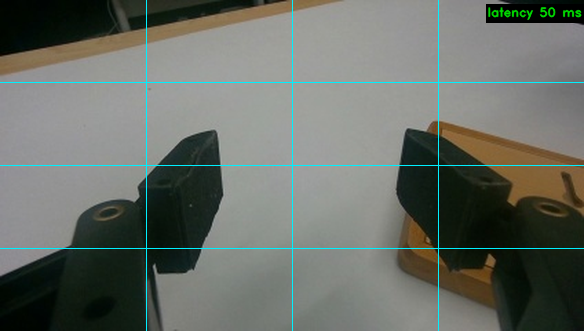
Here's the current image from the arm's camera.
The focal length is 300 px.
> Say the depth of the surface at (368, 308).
14.9 centimeters
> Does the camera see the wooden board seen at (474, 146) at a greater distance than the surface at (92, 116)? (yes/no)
no
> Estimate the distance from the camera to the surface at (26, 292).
6.0 centimeters
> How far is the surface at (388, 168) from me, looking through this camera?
21.9 centimeters
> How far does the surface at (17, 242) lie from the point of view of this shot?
16.6 centimeters
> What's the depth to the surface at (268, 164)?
21.7 centimeters
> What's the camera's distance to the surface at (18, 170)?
20.2 centimeters
